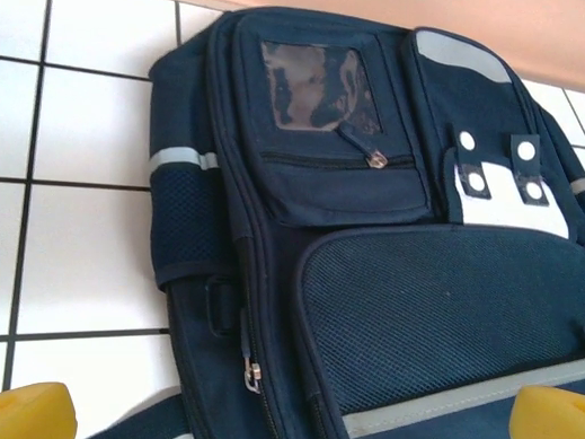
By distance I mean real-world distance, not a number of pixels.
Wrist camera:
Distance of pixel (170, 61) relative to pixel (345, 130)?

~131 mm

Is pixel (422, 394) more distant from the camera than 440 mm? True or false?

false

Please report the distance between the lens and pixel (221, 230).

~259 mm

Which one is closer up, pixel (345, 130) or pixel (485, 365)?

pixel (485, 365)

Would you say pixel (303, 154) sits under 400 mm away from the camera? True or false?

true

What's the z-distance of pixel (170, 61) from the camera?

~313 mm

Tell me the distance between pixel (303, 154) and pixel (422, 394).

~150 mm

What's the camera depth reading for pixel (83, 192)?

~291 mm

